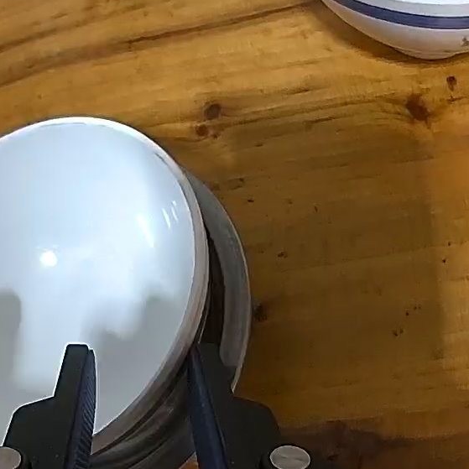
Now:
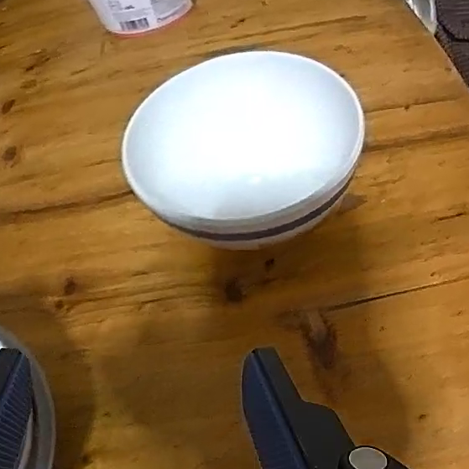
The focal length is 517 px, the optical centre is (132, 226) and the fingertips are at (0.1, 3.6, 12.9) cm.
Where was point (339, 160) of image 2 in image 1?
out of view
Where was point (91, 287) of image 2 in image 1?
[240, 108]
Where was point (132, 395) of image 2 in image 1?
[310, 230]
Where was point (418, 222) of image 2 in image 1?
out of view
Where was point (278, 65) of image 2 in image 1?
out of view
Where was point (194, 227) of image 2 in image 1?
[389, 7]
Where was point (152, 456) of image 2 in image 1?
[344, 304]
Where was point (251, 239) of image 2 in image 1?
[455, 28]
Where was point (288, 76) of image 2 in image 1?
out of view
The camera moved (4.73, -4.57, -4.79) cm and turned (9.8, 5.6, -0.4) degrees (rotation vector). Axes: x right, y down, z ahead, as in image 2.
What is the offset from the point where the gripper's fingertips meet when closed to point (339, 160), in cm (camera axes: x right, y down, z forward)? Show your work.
In image 1: out of view, so can't triangulate
Depth ~ 22.1 cm
Right of the camera ~ 9.4 cm
Down from the camera ~ -3.0 cm
From the fingertips = (right, down, depth) - fingertips = (9.4, -3.0, 22.1) - (0.1, 3.6, 12.9) = (9.3, -6.6, 9.2) cm
If I closed now, would that point be between the fingertips? no
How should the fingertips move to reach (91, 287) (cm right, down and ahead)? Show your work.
In image 1: (240, 108)
Lens distortion: small
Without the rotation = (240, 108) rotated by (-9.8, -5.6, 0.4) degrees = (187, 200)
Shift in x = 187 - 91 = 96 px
Pixels from centre = 187 - 132 = 55 px
Depth = (focal length * move right - pixels from centre * move ahead) / shift = (517 * 4.73 - 55 * (-4.79)) / 96 = (2445.41 - (-263.45)) / 96 = 2708.86 / 96 = 28.2 cm
Right of the camera = (x - centre x) * depth / focal length = (91 - 132) * 28.2 / 517 = -2.2 cm
Down from the camera = (y - centre y) * depth / focal length = (287 - 226) * 28.2 / 517 = 3.3 cm
From the fingertips = (right, down, depth) - fingertips = (-2.2, 3.3, 28.2) - (0.1, 3.6, 12.9) = (-2.3, -0.3, 15.3) cm
If I closed now, would that point be between the fingertips? no
